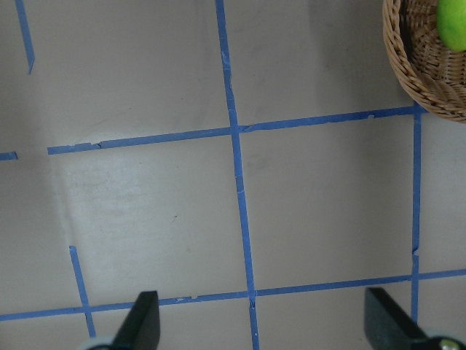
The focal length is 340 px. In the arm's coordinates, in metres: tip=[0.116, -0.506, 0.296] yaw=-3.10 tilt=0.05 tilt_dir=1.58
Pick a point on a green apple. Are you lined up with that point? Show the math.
Green apple: at (447, 18)
Going straight down, the gripper lands at: (245, 184)
Error right in the picture ≈ 0.213 m
Error up in the picture ≈ 0.184 m
Picture right, in the arm's axes = (cos(yaw), sin(yaw)) = (cos(-3.10), sin(-3.10)) = (-0.999, -0.042)
Picture up, in the arm's axes = (-sin(yaw), cos(yaw)) = (0.042, -0.999)
Move = error right × picture right + error up × picture up = 0.213 × (-0.999, -0.042) + 0.184 × (0.042, -0.999) = (-0.205, -0.193) m
Target = tip + move = (0.116, -0.506) + (-0.205, -0.193) = (-0.089, -0.699) m
Length of the move = √((-0.205)² + (-0.193)²) = 0.282 m
Lined up (within 0.02 m)? 0.282 ≥ 0.02, so no
